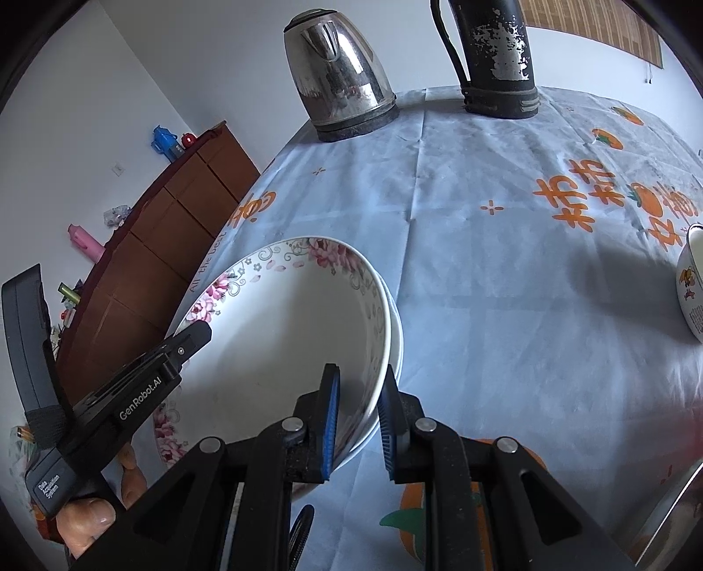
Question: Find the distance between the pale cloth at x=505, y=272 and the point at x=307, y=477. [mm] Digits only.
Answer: 184

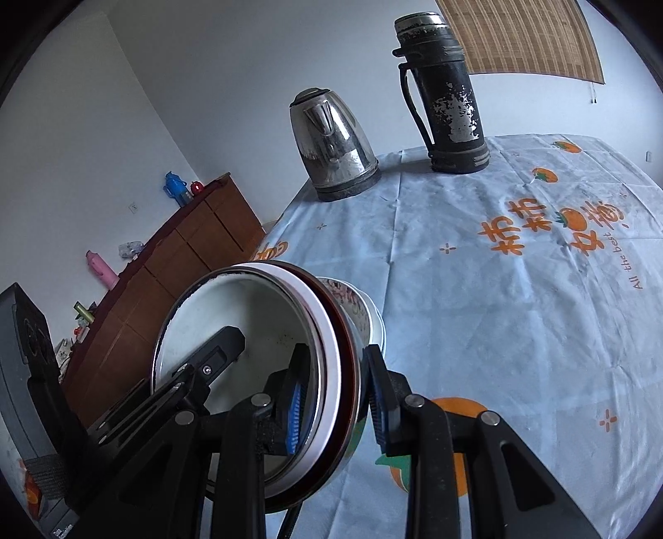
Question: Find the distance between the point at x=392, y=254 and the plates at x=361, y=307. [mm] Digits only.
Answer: 129

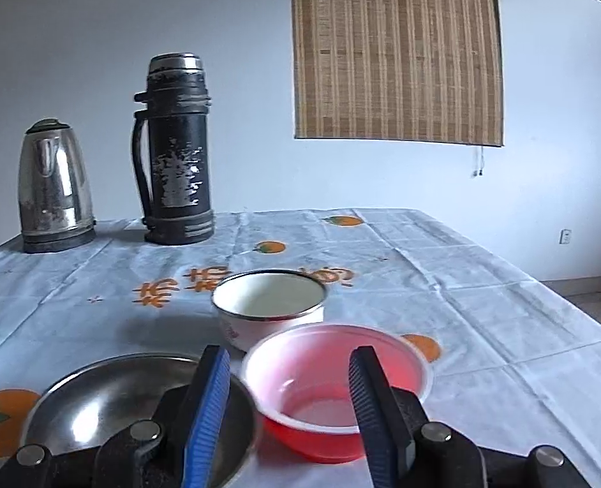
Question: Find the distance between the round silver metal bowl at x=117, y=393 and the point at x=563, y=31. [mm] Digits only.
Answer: 2785

